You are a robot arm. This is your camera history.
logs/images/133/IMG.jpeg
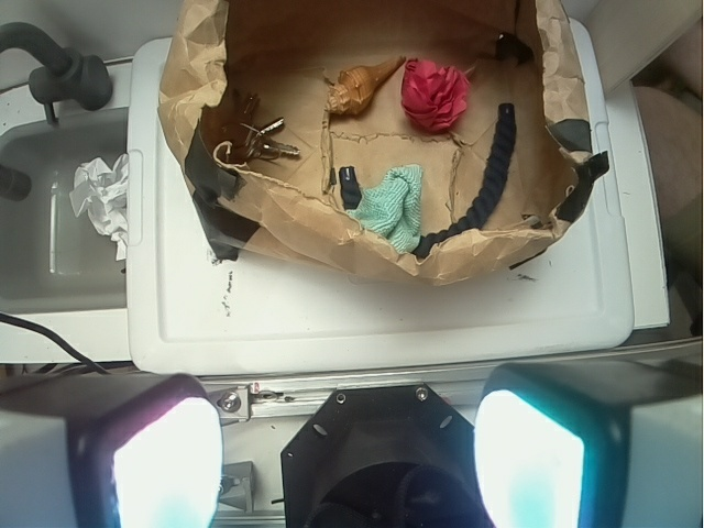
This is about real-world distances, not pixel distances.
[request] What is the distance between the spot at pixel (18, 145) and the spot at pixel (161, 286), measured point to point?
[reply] 222 mm
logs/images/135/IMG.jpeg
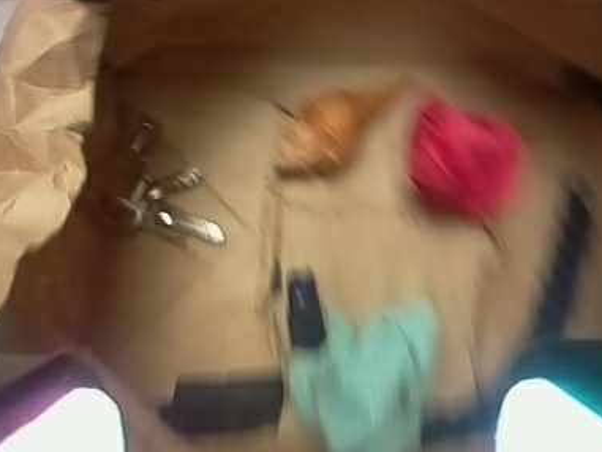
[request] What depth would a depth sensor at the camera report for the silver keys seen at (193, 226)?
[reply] 247 mm
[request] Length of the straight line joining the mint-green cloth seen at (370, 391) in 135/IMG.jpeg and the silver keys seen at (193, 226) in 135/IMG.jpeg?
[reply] 112 mm
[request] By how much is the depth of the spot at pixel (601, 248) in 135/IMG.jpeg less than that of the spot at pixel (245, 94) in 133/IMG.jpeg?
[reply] 59 mm
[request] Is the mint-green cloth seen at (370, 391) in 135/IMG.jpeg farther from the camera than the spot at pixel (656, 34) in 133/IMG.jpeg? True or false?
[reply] false
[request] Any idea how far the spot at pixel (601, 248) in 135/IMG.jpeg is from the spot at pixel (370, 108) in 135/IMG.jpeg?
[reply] 131 mm
